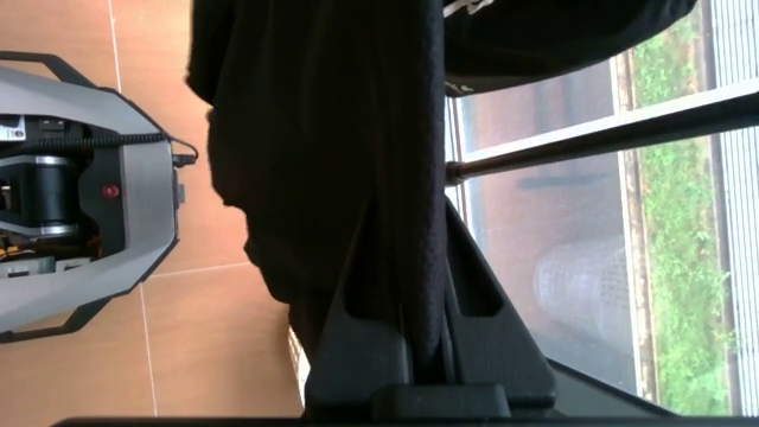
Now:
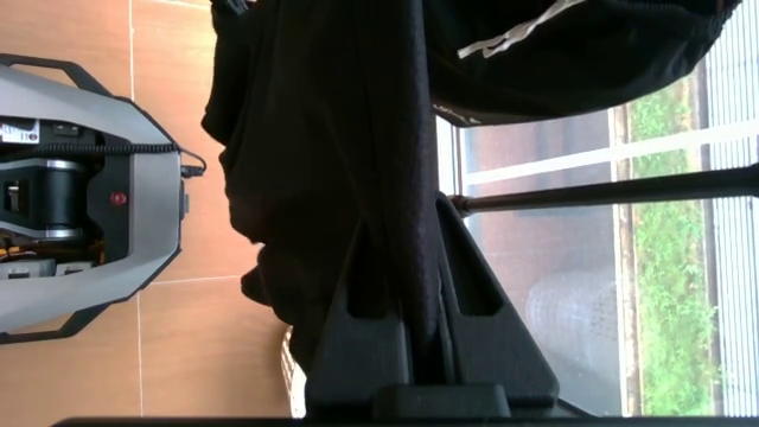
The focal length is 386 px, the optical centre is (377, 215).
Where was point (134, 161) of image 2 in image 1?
[124, 153]
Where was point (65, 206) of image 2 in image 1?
[58, 203]
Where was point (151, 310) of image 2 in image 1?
[155, 302]
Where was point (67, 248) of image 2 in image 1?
[64, 245]
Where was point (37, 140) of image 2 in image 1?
[23, 137]
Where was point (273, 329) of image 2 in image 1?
[279, 315]
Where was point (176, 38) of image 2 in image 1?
[159, 25]
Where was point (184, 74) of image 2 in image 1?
[171, 62]
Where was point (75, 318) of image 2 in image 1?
[78, 313]
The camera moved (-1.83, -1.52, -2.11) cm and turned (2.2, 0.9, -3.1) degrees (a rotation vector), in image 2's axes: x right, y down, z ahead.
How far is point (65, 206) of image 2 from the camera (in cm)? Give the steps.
In image 1: (58, 203)
Lens distortion: small
With the camera's turn undone = (58, 203) rotated by (-2.2, -0.9, 3.1) degrees = (49, 200)
Parallax in x = 49 - 65 = -16 px
Pixels from centre = 49 - 377 = -328 px
Depth = (focal length * move right - pixels from centre * move ahead) / parallax = (386 * (-1.83) - (-328) * (-2.11)) / (-16) = (-706.38 - 692.08) / (-16) = -1398.46 / (-16) = 87.4 cm
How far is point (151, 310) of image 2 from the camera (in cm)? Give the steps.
In image 1: (155, 302)
Lens distortion: small
With the camera's turn undone = (155, 302) rotated by (-2.2, -0.9, 3.1) degrees = (140, 306)
Parallax in x = 140 - 151 = -11 px
Pixels from centre = 140 - 377 = -237 px
Depth = (focal length * move right - pixels from centre * move ahead) / parallax = (386 * (-1.83) - (-237) * (-2.11)) / (-11) = (-706.38 - 500.07) / (-11) = -1206.45 / (-11) = 109.7 cm
